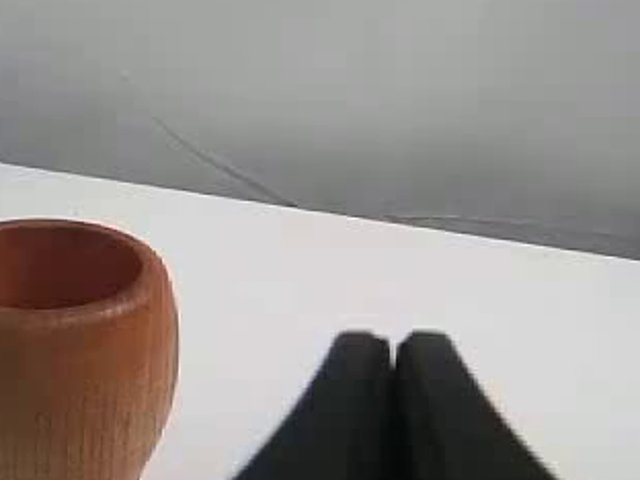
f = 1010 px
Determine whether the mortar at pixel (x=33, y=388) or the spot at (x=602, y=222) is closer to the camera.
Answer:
mortar at pixel (x=33, y=388)
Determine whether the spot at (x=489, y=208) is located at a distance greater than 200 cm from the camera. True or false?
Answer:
false
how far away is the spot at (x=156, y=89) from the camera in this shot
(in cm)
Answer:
82.1
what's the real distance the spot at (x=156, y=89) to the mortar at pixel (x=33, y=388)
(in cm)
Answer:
49.3
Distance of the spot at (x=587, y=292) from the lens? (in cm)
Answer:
67.1
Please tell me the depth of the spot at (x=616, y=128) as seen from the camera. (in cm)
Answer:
77.5
